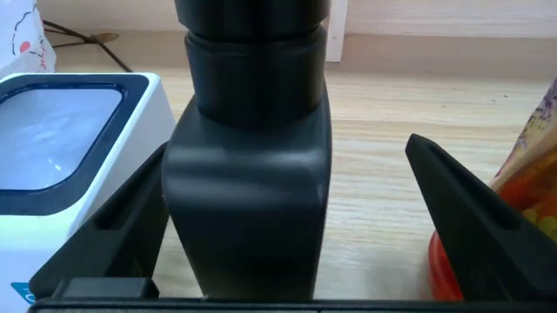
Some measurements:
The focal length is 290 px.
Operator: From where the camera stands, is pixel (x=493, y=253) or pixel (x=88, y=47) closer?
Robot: pixel (x=493, y=253)
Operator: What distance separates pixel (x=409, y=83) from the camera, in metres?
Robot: 0.302
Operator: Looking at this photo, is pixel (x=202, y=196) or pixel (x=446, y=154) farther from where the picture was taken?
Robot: pixel (x=446, y=154)
